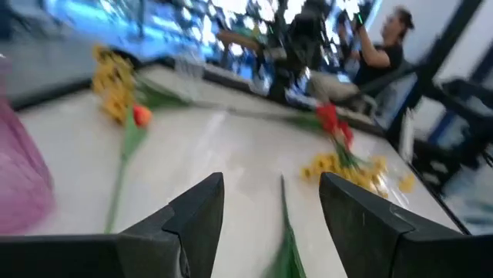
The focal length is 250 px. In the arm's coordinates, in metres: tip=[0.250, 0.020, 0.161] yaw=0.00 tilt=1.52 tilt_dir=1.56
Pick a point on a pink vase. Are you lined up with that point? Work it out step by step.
Pink vase: pixel (26, 192)
Going straight down, the gripper lands: below the image
Error right in the image ≈ -0.174 m
Error up in the image ≈ 0.084 m
Image right, in the arm's axes = (cos(yaw), sin(yaw)) = (cos(0.00), sin(0.00)) = (1.000, 0.000)
Image up, in the arm's axes = (-sin(yaw), cos(yaw)) = (0.000, 1.000)
Move = error right × image right + error up × image up = -0.174 × (1.000, 0.000) + 0.084 × (0.000, 1.000) = (-0.174, 0.084) m
Target = tip + move = (0.250, 0.020) + (-0.174, 0.084) = (0.076, 0.104) m
Length of the move = √((-0.174)² + 0.084²) = 0.193 m
Lined up (within 0.02 m)? 0.193 ≥ 0.02, so no
